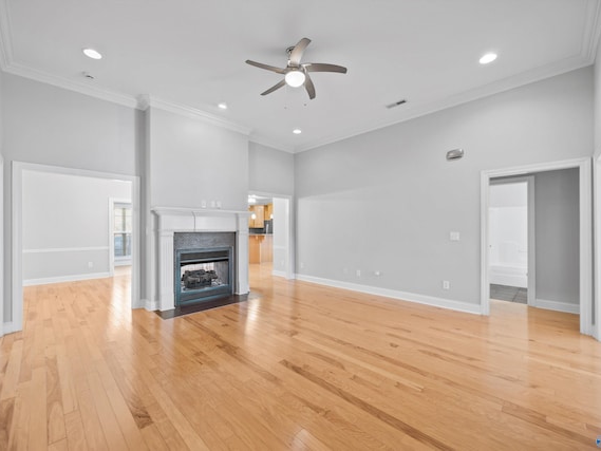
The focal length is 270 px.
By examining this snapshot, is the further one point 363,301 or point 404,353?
point 363,301

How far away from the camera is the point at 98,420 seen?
5.76 feet

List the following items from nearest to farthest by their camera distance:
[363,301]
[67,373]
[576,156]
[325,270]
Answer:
[67,373]
[576,156]
[363,301]
[325,270]

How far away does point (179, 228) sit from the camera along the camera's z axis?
4.36 m

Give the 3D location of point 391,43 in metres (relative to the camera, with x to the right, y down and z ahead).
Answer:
(0.99, -1.99, 2.92)

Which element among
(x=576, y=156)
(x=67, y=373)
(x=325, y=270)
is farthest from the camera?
(x=325, y=270)

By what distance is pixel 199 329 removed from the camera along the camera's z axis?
3.40 m

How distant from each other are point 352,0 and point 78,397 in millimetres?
3911

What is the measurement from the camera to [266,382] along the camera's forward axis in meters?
2.19

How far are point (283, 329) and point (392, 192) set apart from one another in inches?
122

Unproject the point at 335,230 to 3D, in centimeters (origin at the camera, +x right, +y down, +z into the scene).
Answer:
(76, 12, 586)

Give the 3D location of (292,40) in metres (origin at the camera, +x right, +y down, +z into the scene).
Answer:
(-0.09, -1.98, 2.86)

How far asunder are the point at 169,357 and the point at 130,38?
3.33m

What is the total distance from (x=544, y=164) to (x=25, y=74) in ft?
22.0

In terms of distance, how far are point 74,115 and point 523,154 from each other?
618 cm

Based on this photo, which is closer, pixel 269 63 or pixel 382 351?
pixel 382 351

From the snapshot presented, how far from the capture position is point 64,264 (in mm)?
6367

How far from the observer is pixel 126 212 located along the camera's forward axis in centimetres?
868

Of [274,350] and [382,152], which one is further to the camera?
[382,152]

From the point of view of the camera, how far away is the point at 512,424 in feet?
5.67

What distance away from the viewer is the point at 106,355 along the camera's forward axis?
266 centimetres

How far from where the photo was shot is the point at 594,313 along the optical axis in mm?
3126

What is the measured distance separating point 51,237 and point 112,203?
4.94 ft
